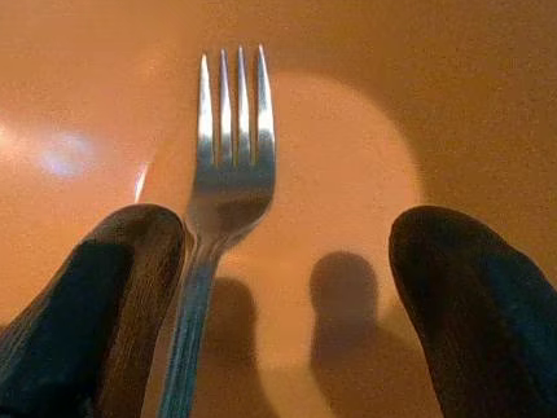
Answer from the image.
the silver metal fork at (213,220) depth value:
15.3 cm
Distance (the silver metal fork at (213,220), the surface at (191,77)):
4.7 cm
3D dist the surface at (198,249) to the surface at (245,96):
4.9 cm
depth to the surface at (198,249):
15.0 cm
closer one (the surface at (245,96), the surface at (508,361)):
the surface at (508,361)
